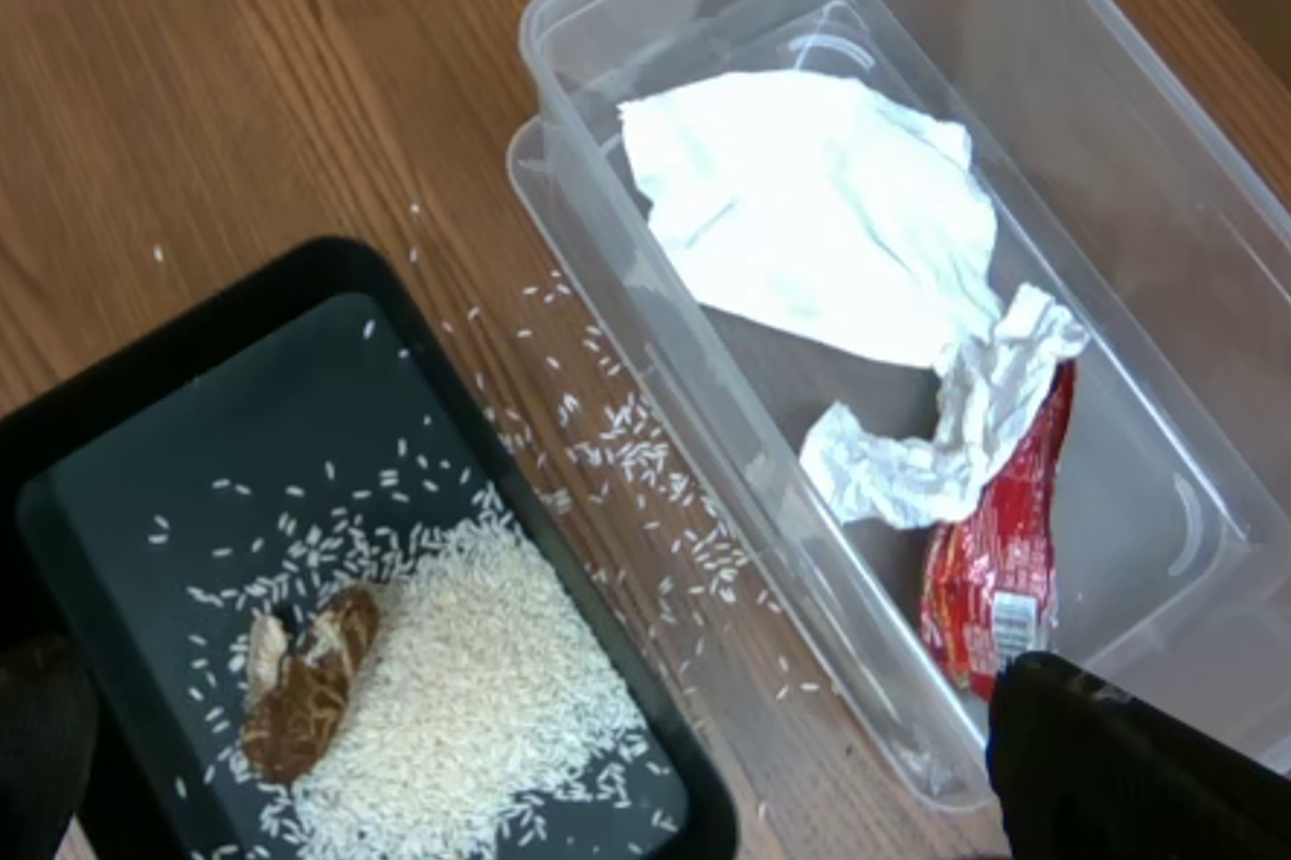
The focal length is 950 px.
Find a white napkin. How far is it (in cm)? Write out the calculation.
Pixel: (824, 213)
Edges: (743, 73), (990, 477)
Span in the image = √((990 - 743)² + (477 - 73)²) = 474 px
True span ≈ 19.4 cm
Depth = focal length × true span / span in the image = 950 × 19.4 / 474 = 38.9 cm
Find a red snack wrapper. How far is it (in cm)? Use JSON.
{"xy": [987, 602], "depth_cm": 35.7}
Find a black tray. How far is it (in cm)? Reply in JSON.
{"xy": [257, 393], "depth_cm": 38.5}
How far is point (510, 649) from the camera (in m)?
0.362
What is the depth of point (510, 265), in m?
0.405
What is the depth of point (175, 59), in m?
0.426
